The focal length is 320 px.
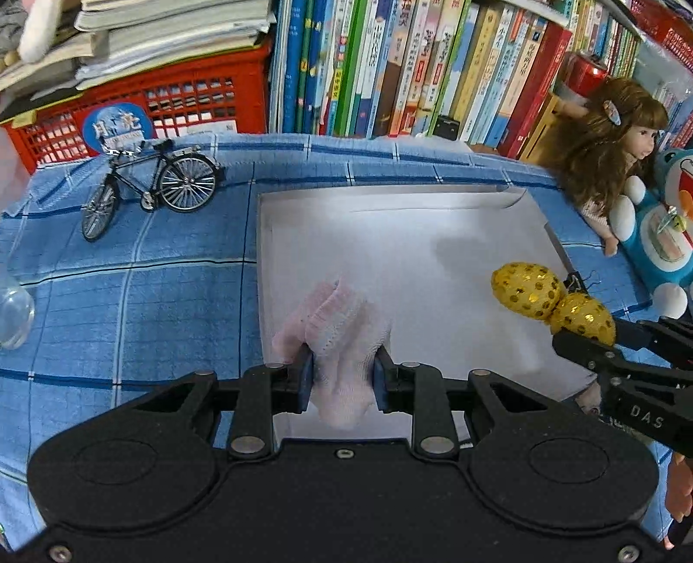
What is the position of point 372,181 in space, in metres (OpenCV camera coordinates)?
(0.032, -0.105, 0.358)

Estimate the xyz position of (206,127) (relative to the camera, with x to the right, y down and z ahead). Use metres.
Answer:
(-0.156, -0.164, 0.316)

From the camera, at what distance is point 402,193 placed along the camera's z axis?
31.0cm

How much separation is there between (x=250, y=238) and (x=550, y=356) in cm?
30.0

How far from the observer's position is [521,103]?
369mm

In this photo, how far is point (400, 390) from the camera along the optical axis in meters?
0.096

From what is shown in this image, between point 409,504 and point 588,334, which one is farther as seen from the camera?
point 588,334

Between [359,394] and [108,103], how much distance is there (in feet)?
1.267

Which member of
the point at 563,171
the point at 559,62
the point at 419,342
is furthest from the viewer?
the point at 563,171

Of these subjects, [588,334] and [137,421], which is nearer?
[137,421]

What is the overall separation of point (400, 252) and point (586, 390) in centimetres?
22.7

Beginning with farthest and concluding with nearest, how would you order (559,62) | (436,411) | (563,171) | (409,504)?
1. (563,171)
2. (559,62)
3. (436,411)
4. (409,504)

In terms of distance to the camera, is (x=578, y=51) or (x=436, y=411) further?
(x=578, y=51)

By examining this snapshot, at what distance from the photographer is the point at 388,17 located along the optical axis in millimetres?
271

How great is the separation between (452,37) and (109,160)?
1.418 feet

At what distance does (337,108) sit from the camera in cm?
36.3

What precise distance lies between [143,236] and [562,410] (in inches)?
13.40

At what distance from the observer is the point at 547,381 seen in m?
0.234

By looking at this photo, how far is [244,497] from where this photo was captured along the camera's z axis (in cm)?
4.4

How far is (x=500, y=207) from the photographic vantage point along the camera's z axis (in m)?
0.341

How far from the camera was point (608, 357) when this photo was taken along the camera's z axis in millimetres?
135

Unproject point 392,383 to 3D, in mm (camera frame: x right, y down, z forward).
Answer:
(16, 36, 100)

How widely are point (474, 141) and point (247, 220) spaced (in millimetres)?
359
